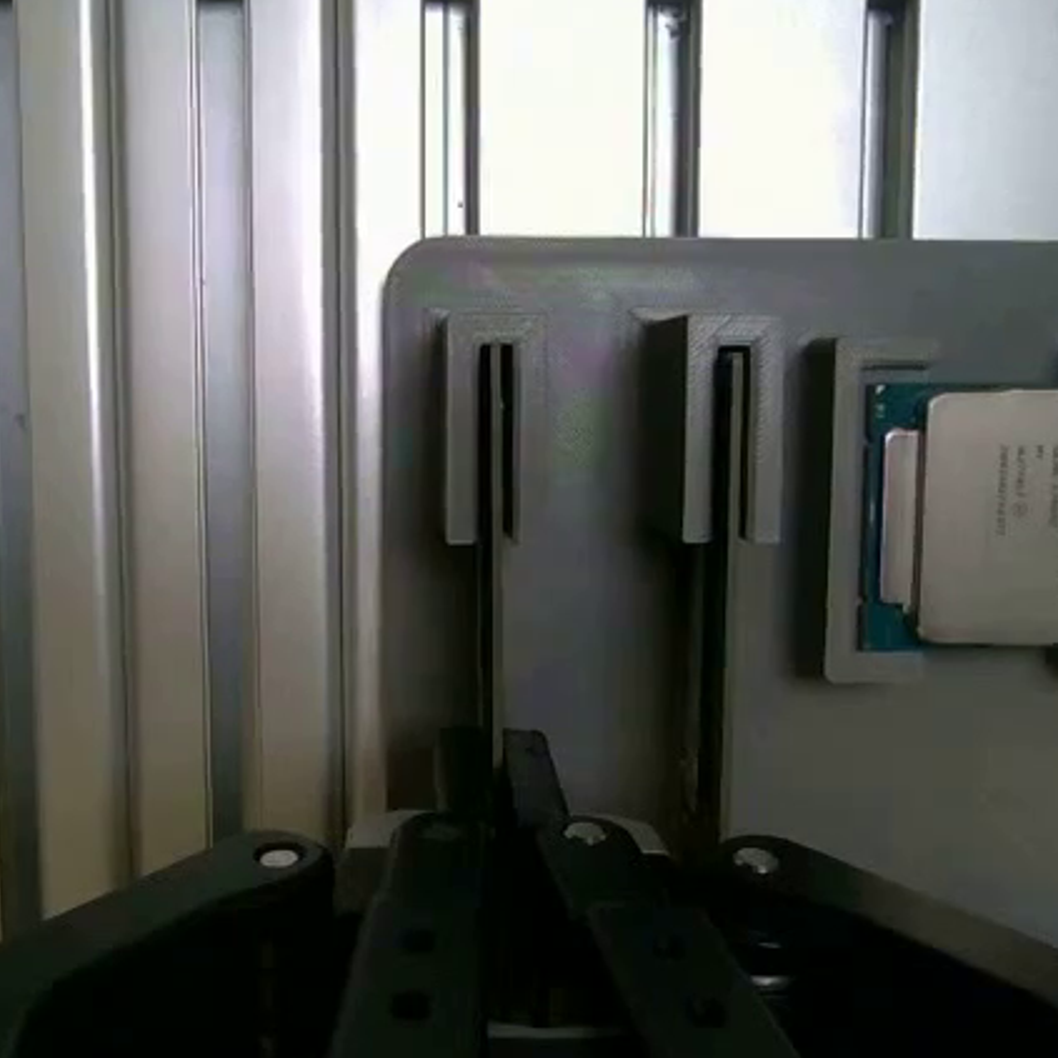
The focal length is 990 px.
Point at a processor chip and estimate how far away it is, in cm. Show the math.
Position in the image: (1031, 503)
Opposite edges: (1027, 645), (1036, 390)
Apparent span = sqrt((1036 - 1027)^2 + (645 - 390)^2) = 255 px
True span ≈ 4.1 cm
Depth = focal length * true span / apparent span = 990 * 4.1 / 255 = 15.9 cm
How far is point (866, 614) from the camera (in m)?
0.162
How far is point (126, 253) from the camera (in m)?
0.174
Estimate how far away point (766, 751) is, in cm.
17.2
